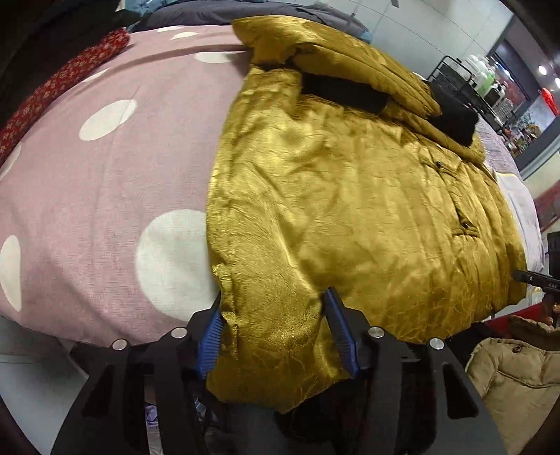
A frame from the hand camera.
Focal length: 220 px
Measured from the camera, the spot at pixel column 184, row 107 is 174 mm away.
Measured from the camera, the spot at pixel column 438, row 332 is 150 mm away.
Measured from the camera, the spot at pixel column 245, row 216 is 129 mm away.
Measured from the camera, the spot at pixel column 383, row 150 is 214 mm away.
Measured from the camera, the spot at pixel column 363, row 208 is 166 mm away.
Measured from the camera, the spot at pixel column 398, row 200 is 186 mm away.
